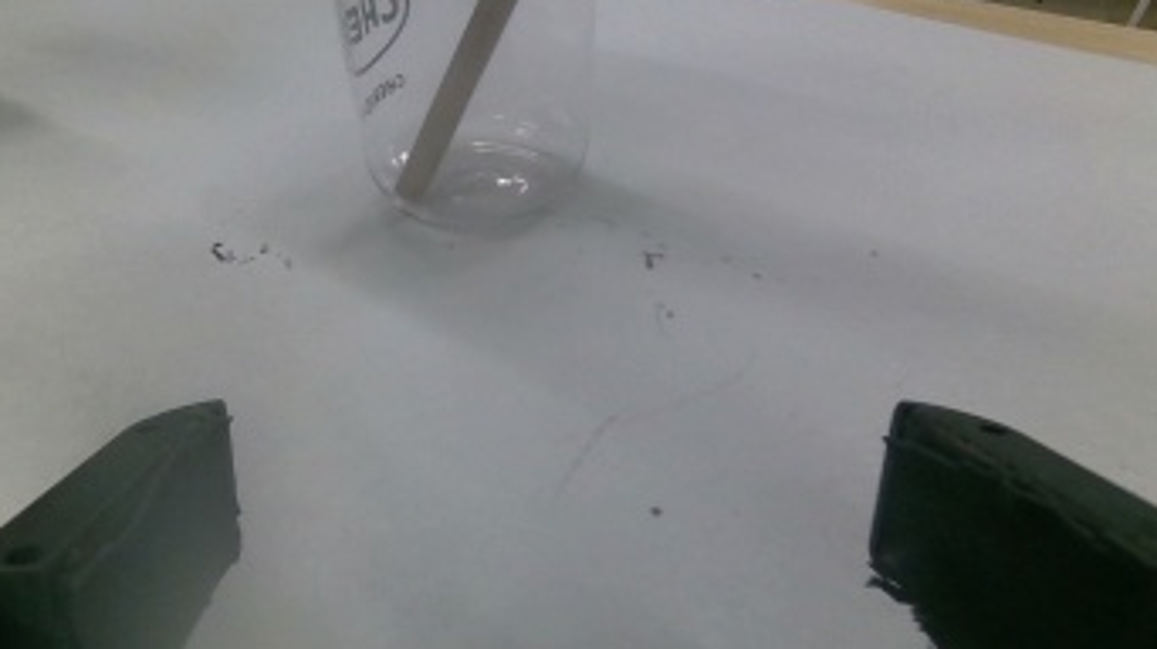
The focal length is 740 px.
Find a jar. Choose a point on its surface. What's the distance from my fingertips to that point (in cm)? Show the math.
Where the fingertips would meet: pixel (544, 427), depth ≈ 11.2 cm
Jar: pixel (482, 92), depth ≈ 20.7 cm
Ahead = object depth - fingertip depth = 20.7 - 11.2 = 9.5 cm
Right of the fingertips ≈ -1.0 cm
Down from the fingertips ≈ -8.9 cm
Straight-line distance = sqrt(ahead^2 + right^2 + down^2) = sqrt(9.5^2 + (-1.0)^2 + (-8.9)^2) = 13.1 cm
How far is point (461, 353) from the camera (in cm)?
19.4
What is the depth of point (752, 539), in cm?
15.0
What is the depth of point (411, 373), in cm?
19.0
